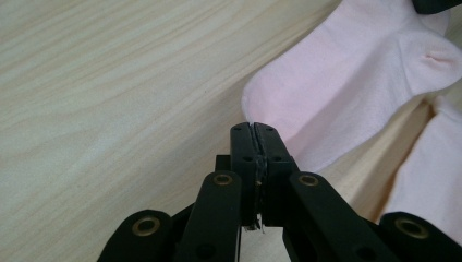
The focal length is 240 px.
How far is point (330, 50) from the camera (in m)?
0.166
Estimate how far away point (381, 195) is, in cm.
15.2
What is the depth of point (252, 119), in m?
0.136
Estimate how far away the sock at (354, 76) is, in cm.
16.7
